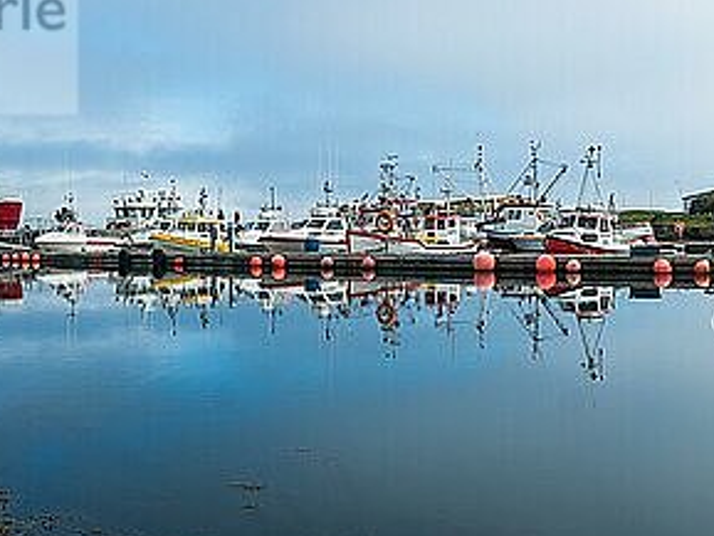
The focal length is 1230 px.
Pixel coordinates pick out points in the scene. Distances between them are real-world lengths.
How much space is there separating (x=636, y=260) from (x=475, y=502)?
37.4m

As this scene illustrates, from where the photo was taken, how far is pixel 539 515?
11116 mm

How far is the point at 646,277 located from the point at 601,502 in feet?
118

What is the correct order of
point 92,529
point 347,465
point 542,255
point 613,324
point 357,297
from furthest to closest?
point 542,255
point 357,297
point 613,324
point 347,465
point 92,529

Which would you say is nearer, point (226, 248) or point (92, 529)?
point (92, 529)

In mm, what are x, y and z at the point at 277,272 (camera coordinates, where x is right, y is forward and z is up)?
(-3268, 51477, -204)

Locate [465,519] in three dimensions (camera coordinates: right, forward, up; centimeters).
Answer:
(97, 1095, -225)

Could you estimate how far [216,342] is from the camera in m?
27.0

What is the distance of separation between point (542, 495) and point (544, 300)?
84.5 ft

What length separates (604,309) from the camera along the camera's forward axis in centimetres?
3428

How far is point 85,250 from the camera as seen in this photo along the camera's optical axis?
203 ft

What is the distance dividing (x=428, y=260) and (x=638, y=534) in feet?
130

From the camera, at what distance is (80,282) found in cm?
4887

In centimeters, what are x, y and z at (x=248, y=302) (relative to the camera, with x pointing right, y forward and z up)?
(-332, 3805, -106)

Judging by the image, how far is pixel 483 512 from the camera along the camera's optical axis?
441 inches

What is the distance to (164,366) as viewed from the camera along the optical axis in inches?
903

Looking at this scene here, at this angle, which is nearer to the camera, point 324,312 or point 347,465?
point 347,465

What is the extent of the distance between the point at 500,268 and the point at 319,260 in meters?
7.64

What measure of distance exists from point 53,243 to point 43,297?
23.9 meters

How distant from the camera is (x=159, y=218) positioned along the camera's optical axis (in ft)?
253

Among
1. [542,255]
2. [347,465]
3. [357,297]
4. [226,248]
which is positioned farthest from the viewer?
[226,248]

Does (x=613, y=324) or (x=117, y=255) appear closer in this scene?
(x=613, y=324)

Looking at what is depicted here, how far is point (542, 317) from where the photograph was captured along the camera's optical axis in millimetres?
31713
